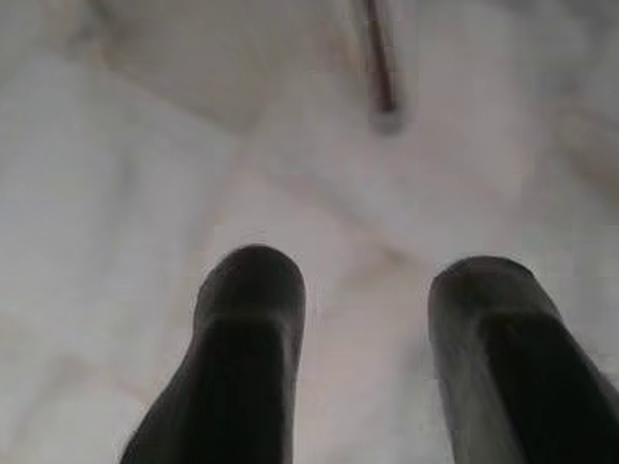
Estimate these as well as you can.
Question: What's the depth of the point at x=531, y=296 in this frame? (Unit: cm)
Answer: About 8.2 centimetres.

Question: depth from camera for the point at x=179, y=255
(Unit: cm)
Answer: 67.2 centimetres.

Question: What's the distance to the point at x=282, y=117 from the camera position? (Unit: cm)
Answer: Around 66.9 centimetres.

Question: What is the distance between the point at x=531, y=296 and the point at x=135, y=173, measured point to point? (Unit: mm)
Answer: My estimate is 648 millimetres.

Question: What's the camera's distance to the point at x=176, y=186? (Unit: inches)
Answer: Close to 26.8 inches.

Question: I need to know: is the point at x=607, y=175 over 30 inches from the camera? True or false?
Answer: false

